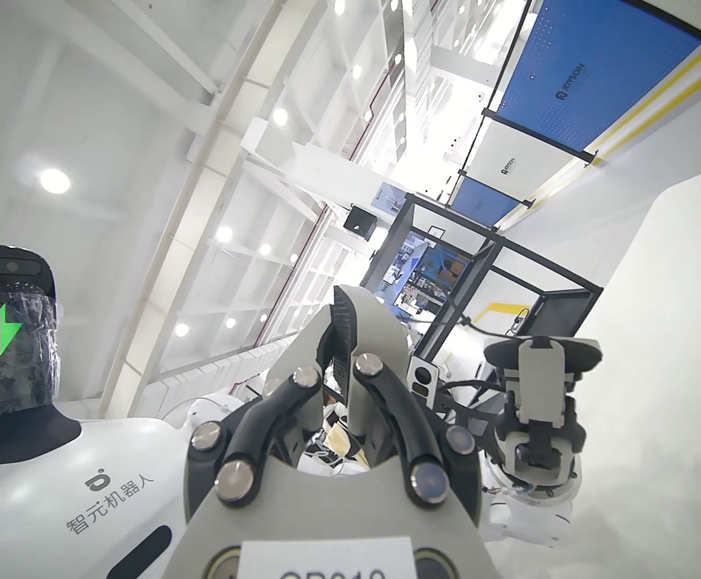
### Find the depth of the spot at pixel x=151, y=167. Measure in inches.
81.9in

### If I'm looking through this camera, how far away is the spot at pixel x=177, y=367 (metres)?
3.376m

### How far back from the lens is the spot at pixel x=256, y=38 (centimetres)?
196.2cm

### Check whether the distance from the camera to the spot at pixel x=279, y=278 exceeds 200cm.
yes

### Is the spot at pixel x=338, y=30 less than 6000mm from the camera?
yes

